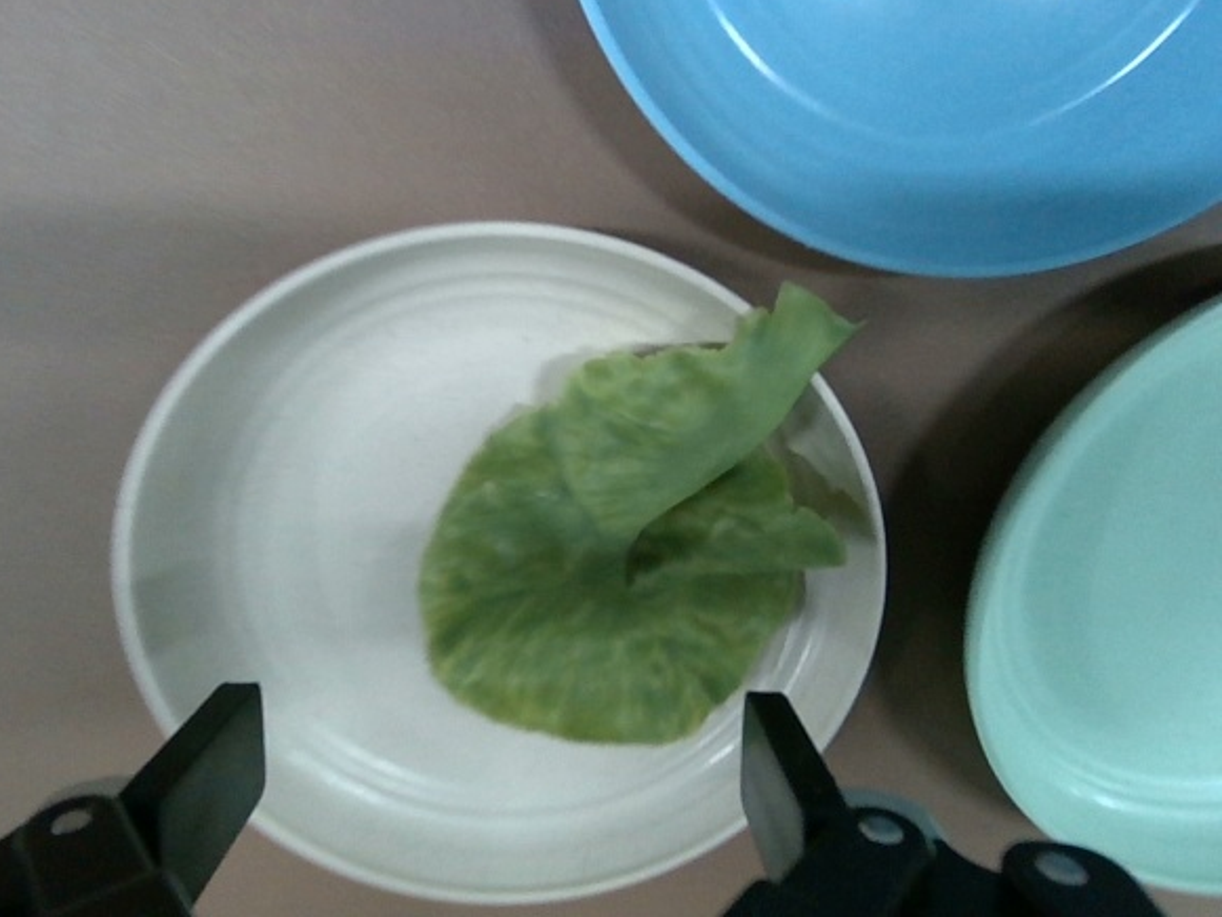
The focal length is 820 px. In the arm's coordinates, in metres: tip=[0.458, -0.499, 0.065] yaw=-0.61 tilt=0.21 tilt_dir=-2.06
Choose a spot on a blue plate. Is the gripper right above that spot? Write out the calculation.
Blue plate: pixel (939, 91)
Going straight down, the gripper lands at: (511, 586)
Offset right in the picture ~ 0.104 m
Offset up in the picture ~ 0.124 m
Picture right, in the arm's axes = (cos(yaw), sin(yaw)) = (cos(-0.61), sin(-0.61)) = (0.820, -0.573)
Picture up, in the arm's axes = (-sin(yaw), cos(yaw)) = (0.573, 0.820)
Move = offset right * picture right + offset up * picture up = 0.104 * (0.820, -0.573) + 0.124 * (0.573, 0.820) = (0.156, 0.042) m
Target = tip + move = (0.458, -0.499) + (0.156, 0.042) = (0.614, -0.457) m
Distance to move = sqrt(0.156**2 + 0.042**2) = 0.162 m
Lined up (within 0.02 m)? 0.162 >= 0.02, so no
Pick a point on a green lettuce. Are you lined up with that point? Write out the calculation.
Green lettuce: pixel (621, 549)
Going straight down, the gripper lands at: (511, 586)
Offset right in the picture ~ 0.029 m
Offset up in the picture ~ 0.013 m
Picture right, in the arm's axes = (cos(yaw), sin(yaw)) = (cos(-0.61), sin(-0.61)) = (0.820, -0.573)
Picture up, in the arm's axes = (-sin(yaw), cos(yaw)) = (0.573, 0.820)
Move = offset right * picture right + offset up * picture up = 0.029 * (0.820, -0.573) + 0.013 * (0.573, 0.820) = (0.031, -0.006) m
Target = tip + move = (0.458, -0.499) + (0.031, -0.006) = (0.489, -0.505) m
Distance to move = sqrt(0.031**2 + (-0.006)**2) = 0.032 m
Lined up (within 0.02 m)? 0.032 >= 0.02, so no
